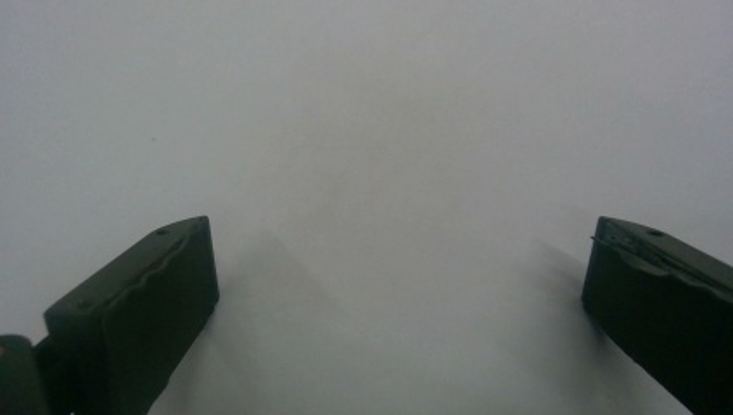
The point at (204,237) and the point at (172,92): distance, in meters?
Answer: 0.07
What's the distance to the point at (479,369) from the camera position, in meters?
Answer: 0.09
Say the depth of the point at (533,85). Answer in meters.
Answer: 0.13
